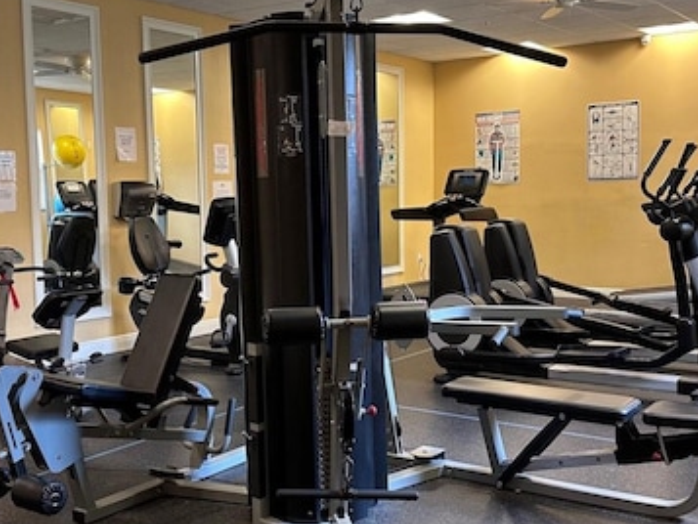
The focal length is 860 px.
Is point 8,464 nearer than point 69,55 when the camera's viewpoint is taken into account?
Yes

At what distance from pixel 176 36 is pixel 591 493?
5340 millimetres

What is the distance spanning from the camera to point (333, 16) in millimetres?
2484

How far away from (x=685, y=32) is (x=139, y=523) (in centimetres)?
780

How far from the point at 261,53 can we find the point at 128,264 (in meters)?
4.25

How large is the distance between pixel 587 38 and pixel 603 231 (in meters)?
2.05

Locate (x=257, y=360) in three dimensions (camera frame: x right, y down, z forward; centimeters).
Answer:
(-31, 33, 291)

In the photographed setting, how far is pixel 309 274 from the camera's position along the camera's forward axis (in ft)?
9.35

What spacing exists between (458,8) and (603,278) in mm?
3583

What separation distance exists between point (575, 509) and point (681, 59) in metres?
6.92

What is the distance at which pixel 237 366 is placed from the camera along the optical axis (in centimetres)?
569

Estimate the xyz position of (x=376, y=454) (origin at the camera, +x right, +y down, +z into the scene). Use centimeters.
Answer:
(9, 68, 304)

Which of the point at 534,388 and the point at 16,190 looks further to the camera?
the point at 16,190

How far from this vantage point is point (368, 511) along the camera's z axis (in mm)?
3107

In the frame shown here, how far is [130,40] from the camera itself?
6.70 m

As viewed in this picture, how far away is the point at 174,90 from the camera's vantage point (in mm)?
7159

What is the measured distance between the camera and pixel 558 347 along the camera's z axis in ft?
18.3

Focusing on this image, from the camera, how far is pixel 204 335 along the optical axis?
707 centimetres

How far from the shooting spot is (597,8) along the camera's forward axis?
25.1 ft

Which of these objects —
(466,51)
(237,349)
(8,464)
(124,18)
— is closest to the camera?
(8,464)

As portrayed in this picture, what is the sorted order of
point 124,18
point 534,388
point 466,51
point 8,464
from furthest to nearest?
point 466,51 > point 124,18 > point 534,388 > point 8,464

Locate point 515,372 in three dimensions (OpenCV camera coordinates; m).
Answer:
(0.97, 0.64, 5.07)

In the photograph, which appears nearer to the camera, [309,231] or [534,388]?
[309,231]
